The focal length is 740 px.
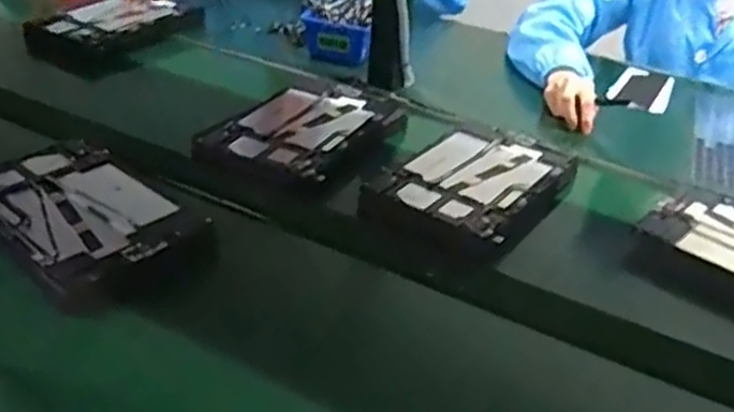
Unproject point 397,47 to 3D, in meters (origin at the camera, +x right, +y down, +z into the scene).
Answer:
(0.042, -0.215, 1.011)

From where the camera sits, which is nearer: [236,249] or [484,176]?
[236,249]

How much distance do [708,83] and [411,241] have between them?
691 mm

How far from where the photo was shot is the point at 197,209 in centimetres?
72.6

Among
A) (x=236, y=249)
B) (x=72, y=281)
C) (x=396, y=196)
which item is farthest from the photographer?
(x=396, y=196)

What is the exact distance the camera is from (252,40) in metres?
1.255

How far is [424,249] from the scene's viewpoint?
2.486ft

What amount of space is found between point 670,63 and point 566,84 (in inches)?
12.22

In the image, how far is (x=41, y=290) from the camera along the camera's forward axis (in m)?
0.634

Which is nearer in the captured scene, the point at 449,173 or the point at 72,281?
the point at 72,281

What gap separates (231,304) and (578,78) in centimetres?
56.9

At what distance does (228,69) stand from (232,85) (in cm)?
3.6

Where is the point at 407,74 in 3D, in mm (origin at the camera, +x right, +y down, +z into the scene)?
(56, -182, 1030)

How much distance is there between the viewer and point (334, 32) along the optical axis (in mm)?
1097

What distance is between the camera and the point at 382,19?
99.9 cm

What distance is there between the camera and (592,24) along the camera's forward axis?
1.230 meters

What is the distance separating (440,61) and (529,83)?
444 mm

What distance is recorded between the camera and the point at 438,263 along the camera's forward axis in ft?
2.447

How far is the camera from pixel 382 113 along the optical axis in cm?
96.1

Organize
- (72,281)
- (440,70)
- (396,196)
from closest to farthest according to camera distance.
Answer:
(72,281) < (396,196) < (440,70)

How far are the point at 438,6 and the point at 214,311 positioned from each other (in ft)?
3.065

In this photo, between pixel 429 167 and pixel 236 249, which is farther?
pixel 429 167

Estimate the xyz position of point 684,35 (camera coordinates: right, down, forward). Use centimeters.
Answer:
(50.8, -27.3, 119.3)
